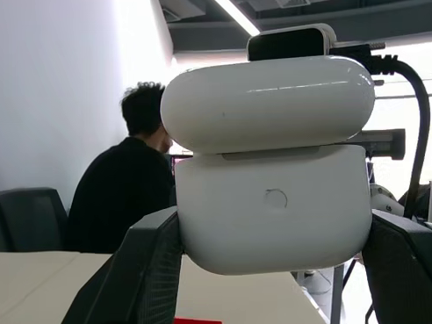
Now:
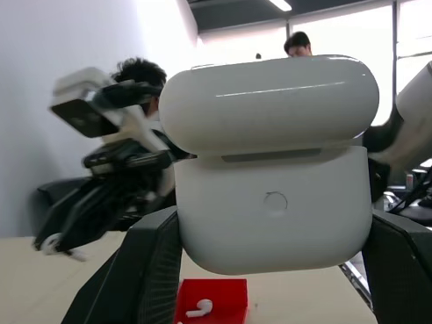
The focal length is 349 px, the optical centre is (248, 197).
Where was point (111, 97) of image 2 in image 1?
moved
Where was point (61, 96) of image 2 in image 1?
moved
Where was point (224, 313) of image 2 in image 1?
out of view
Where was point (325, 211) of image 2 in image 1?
moved
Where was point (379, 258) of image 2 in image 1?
on the gripper
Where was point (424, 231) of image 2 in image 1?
on the gripper
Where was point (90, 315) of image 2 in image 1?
on the gripper
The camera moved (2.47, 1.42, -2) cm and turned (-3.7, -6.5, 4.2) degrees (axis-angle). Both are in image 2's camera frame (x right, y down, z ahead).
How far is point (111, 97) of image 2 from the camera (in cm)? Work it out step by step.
Same point in image 1: it moved, so can't triangulate
Depth: about 25.6 cm
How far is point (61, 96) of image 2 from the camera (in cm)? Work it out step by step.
Same point in image 1: it moved, so can't triangulate
Depth: about 24.7 cm
